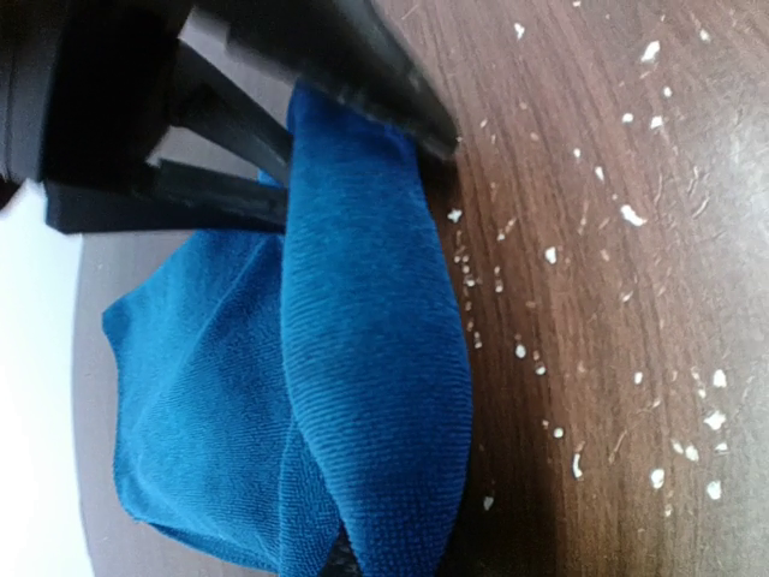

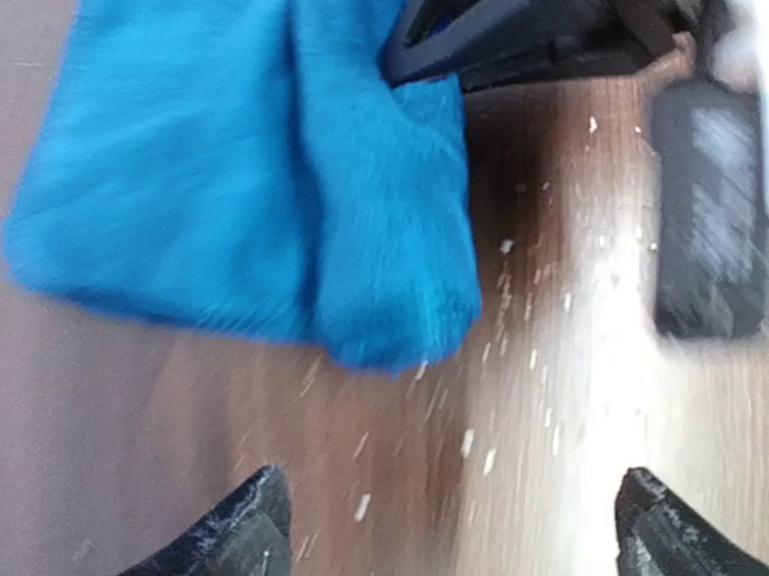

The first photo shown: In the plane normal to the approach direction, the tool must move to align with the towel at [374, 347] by 0.2 inches to the left and 1.9 inches up.
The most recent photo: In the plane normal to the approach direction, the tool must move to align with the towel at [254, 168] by 2.9 inches to the left and 1.9 inches up.
